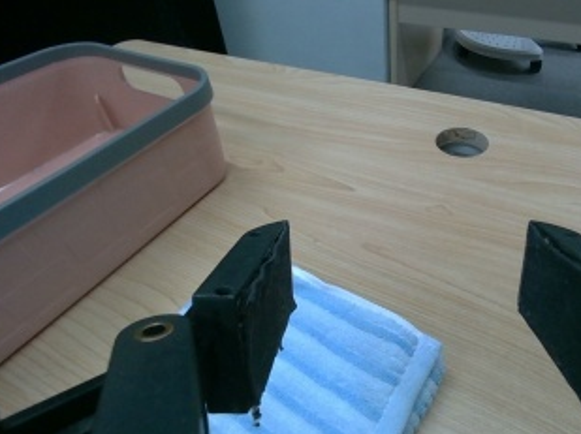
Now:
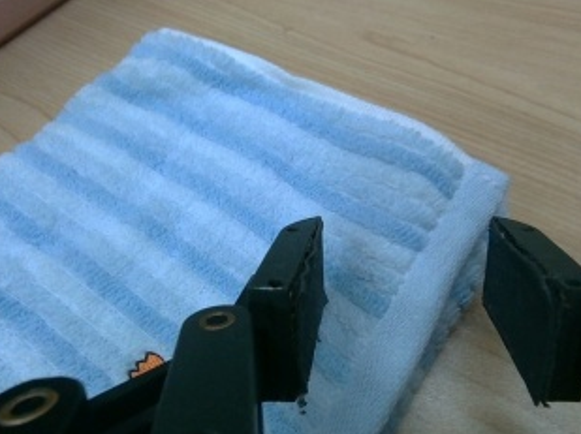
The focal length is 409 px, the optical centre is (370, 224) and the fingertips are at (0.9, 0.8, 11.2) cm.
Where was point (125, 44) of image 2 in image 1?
[215, 249]
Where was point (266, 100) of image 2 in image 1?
[310, 296]
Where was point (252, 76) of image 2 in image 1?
[303, 282]
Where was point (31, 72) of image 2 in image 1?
[157, 268]
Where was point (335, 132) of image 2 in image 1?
[350, 317]
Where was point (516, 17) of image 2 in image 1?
[453, 233]
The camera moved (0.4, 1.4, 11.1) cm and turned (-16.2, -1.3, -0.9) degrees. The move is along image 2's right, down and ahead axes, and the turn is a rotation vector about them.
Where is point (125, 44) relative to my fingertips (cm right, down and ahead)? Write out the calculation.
Match in image 1: (215, 249)
Lens distortion: small
Corrected for the turn = (215, 249) rotated by (16.2, 1.3, 0.9) degrees = (223, 130)
Shift in x = 223 - 125 = 98 px
Pixels from centre = 223 - 370 = -147 px
Depth = (focal length · move right - pixels from centre · move ahead) / shift = (409 · 0.4 - (-147) · 11.1) / 98 = (163.6 - (-1631.7)) / 98 = 1795.3 / 98 = 18.3 cm
Right of the camera ≈ -11.1 cm
Down from the camera ≈ -8.2 cm
From the fingertips = (right, down, depth) - fingertips = (-11.1, -8.2, 18.3) - (0.9, 0.8, 11.2) = (-12.0, -9.0, 7.1) cm
Between the fingers? no
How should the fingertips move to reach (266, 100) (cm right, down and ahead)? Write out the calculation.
Match in image 1: (310, 296)
Lens distortion: small
Corrected for the turn = (310, 296) rotated by (16.2, 1.3, 0.9) degrees = (320, 179)
Shift in y = 179 - 100 = 79 px
Pixels from centre = 179 - 224 = -45 px
Depth = (focal length · move down - pixels from centre · move ahead) / shift = (409 · 1.4 - (-45) · 11.1) / 79 = (572.6 - (-499.5)) / 79 = 1072.1 / 79 = 13.6 cm
Right of the camera = (x - centre x) · depth / focal length = (266 - 370) · 13.6 / 409 = -3.5 cm
Down from the camera = (y - centre y) · depth / focal length = (100 - 224) · 13.6 / 409 = -4.1 cm
From the fingertips = (right, down, depth) - fingertips = (-3.5, -4.1, 13.6) - (0.9, 0.8, 11.2) = (-4.4, -4.9, 2.4) cm
Between the fingers? no
